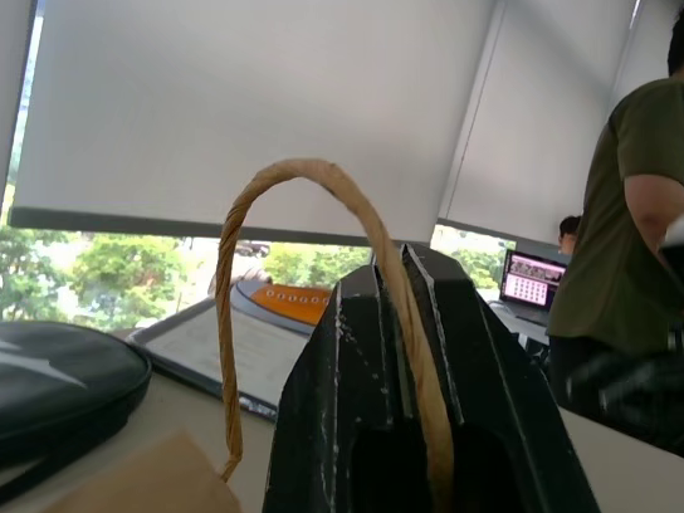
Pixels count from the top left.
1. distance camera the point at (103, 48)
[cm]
60.3
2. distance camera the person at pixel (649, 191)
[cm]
88.3
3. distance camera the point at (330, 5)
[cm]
87.1
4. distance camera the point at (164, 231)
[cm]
72.5
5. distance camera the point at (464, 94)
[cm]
124.8
